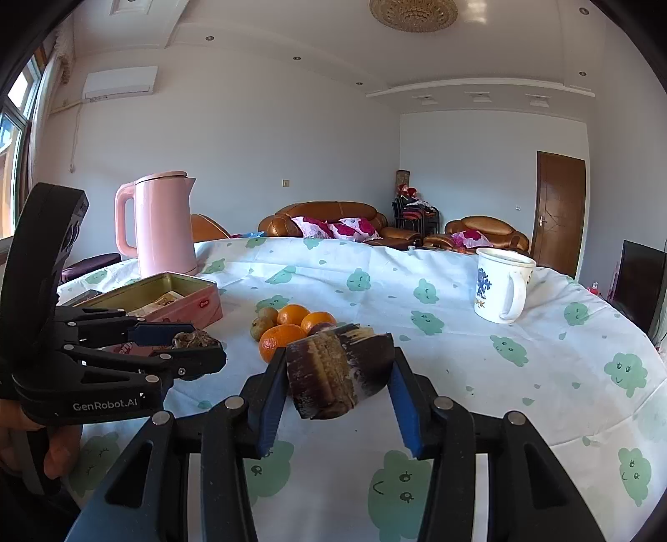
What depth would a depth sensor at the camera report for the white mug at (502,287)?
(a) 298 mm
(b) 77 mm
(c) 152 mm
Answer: a
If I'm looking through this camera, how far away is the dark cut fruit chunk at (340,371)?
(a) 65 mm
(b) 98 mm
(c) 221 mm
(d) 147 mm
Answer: b
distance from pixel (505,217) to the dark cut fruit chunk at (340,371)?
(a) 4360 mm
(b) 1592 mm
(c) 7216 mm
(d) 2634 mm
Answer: a
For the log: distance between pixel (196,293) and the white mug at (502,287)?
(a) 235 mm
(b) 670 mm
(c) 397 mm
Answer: c
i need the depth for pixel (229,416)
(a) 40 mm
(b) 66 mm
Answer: b
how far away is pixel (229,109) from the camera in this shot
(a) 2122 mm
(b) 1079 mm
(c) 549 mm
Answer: a
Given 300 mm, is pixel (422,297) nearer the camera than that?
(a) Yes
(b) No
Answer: b
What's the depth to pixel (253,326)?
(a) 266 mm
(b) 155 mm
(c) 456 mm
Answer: a
